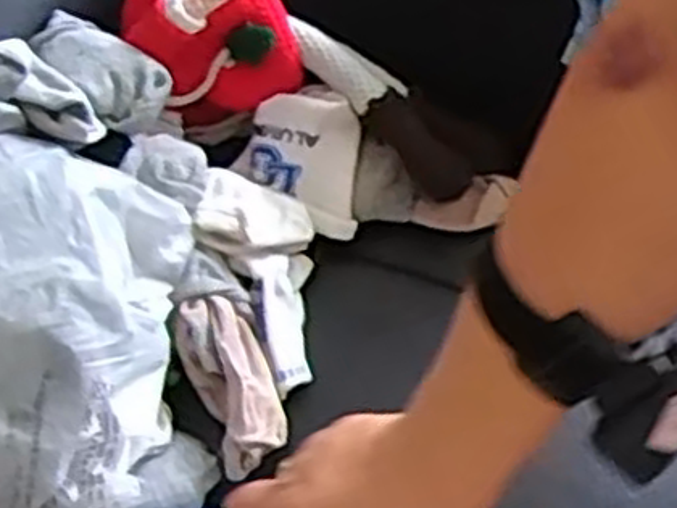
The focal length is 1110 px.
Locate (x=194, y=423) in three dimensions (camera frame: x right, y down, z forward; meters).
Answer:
(-0.085, 0.100, 0.650)

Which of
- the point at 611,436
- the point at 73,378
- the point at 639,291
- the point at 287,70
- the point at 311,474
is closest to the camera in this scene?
the point at 639,291

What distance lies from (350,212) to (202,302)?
0.400 ft

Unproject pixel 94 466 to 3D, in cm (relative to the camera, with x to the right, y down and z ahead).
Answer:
(-12.6, 11.0, 56.8)

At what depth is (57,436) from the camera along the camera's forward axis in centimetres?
55.8

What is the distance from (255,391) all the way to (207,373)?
0.033 m

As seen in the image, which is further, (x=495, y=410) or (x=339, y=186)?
(x=339, y=186)

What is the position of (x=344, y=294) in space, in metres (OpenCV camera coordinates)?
(0.004, 0.026, 0.700)

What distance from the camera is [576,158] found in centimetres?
36.9

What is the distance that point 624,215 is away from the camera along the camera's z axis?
1.216 ft

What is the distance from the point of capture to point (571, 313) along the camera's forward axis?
403 millimetres

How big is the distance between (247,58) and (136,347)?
0.696 ft

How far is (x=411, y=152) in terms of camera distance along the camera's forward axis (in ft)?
2.394

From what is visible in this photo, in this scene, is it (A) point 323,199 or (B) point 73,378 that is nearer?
(B) point 73,378

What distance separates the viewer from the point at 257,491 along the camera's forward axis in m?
0.508

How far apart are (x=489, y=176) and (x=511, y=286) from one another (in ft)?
1.084

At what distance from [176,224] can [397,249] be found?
0.491ft

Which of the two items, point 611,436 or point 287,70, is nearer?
point 611,436

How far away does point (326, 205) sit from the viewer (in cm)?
71.2

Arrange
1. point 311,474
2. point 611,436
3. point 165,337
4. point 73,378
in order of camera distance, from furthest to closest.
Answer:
point 165,337 > point 73,378 > point 311,474 > point 611,436

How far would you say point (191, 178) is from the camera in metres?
0.669

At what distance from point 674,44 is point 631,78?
1.7cm

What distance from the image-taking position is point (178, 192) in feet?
2.172
